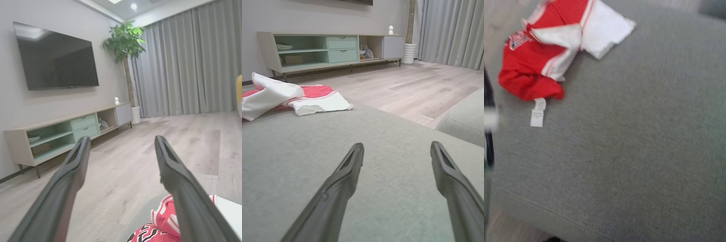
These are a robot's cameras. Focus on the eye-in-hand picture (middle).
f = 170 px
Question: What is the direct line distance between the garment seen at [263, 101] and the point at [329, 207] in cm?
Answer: Approx. 35.9 cm

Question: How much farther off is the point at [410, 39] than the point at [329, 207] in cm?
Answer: Approx. 305.9 cm

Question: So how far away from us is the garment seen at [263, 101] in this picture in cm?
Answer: Approx. 37.0 cm

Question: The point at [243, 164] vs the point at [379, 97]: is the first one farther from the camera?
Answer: No

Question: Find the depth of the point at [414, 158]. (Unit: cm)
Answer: Approx. 22.1 cm

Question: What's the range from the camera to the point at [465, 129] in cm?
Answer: Approx. 40.1 cm

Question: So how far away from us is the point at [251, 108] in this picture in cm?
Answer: Approx. 36.3 cm

